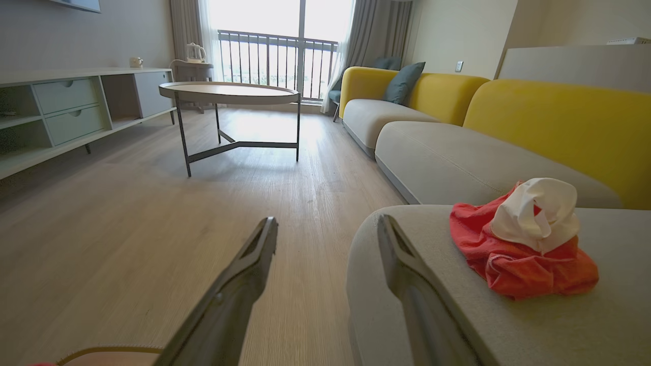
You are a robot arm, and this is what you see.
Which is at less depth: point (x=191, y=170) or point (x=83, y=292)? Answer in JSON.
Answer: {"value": "point (x=83, y=292)"}
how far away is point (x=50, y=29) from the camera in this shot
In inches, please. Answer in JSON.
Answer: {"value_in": 59.0}
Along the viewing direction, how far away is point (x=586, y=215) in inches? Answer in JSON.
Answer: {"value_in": 20.3}
